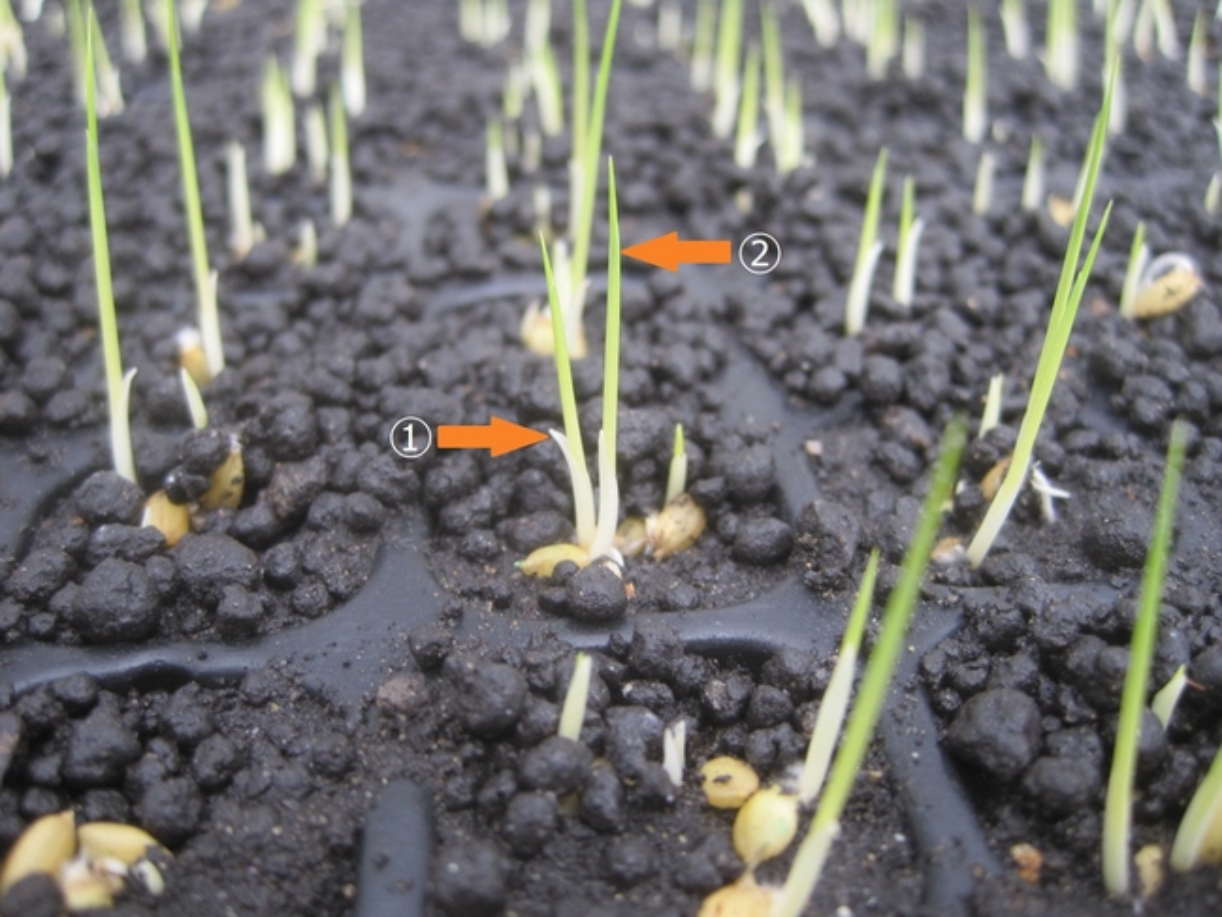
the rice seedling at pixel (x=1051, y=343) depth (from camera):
11.3 centimetres.
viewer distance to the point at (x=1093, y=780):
10.6 centimetres.
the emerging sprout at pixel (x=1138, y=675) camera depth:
9.4 centimetres.
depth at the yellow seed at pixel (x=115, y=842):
10.6 centimetres.
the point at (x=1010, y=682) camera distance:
11.3 centimetres.
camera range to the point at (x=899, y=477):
13.2 centimetres.
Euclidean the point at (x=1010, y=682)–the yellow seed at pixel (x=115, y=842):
6.3 centimetres.
